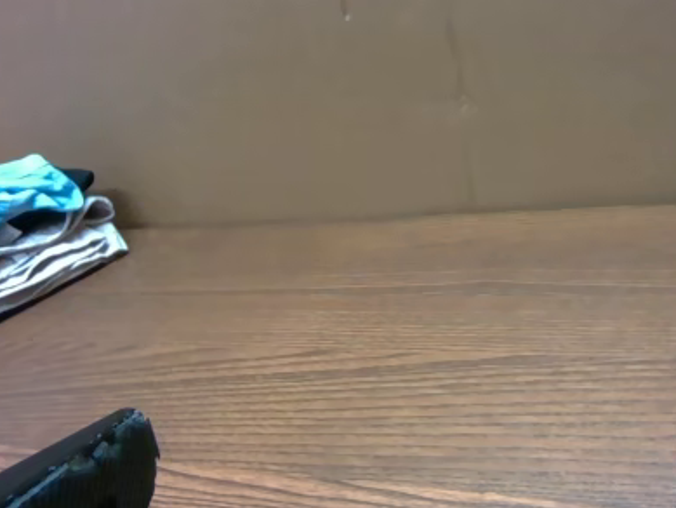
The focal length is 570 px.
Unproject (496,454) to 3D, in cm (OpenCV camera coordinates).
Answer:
(9.3, 11.8, 32.4)

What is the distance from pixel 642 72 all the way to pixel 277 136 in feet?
1.30

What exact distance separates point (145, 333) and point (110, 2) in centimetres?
36.5

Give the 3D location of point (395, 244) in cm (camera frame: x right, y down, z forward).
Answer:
(6.3, -1.0, 60.3)

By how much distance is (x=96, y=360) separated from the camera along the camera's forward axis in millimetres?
527

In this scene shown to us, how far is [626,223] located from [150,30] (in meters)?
0.55

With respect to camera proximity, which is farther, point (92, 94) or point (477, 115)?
point (92, 94)

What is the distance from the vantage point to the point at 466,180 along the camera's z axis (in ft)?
2.02

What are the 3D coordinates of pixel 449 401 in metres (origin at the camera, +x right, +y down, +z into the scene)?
(0.075, 0.098, 0.374)

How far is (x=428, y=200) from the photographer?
0.65 meters

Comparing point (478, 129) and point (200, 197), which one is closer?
point (478, 129)

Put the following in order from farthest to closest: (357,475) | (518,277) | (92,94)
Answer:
1. (92,94)
2. (518,277)
3. (357,475)

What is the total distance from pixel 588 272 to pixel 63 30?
2.084ft

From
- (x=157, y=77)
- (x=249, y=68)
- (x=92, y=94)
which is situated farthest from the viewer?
(x=92, y=94)

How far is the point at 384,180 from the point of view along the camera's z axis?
0.65 m

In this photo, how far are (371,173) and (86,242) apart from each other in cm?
34.6

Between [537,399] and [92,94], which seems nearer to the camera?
[537,399]

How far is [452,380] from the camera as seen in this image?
391 mm

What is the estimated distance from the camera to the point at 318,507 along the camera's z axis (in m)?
0.32

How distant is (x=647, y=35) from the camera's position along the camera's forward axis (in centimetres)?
47.5

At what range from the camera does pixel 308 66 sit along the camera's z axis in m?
0.60

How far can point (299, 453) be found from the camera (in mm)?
367

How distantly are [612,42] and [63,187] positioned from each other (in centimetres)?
61.2
